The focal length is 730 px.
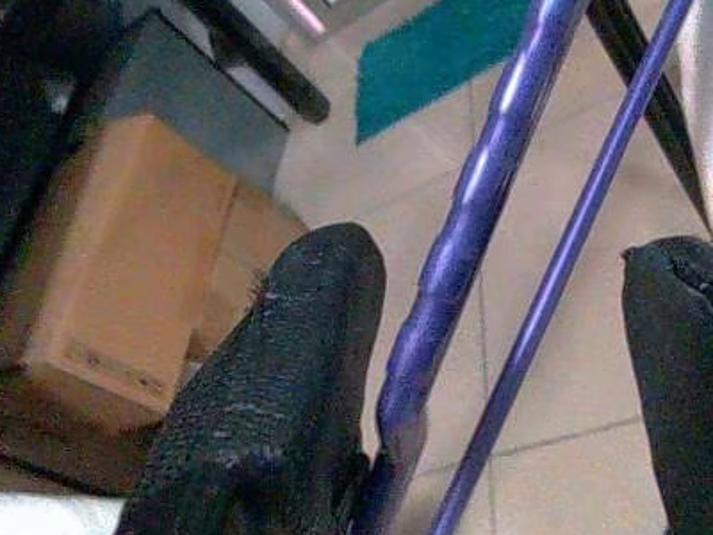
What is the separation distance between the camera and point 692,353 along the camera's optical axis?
0.074m

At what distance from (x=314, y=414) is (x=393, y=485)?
0.076ft

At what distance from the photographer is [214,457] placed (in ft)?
0.202

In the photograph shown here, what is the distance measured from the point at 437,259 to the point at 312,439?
28 millimetres

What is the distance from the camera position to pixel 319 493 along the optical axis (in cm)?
6.4

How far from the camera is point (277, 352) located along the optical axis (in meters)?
0.070

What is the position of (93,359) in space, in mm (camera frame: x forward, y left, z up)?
(1040, 354, -123)

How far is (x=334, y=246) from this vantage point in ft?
0.282

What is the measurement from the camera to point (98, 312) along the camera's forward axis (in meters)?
1.061

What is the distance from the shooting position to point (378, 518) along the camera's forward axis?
8.3cm

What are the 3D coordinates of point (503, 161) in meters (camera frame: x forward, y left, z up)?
(0.083, -0.017, 0.012)

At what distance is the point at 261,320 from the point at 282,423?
0.048 ft

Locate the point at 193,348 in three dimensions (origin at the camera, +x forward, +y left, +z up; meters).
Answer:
(1.207, 0.257, -0.128)

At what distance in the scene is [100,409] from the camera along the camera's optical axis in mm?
1112

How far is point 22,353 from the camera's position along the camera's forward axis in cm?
102.2
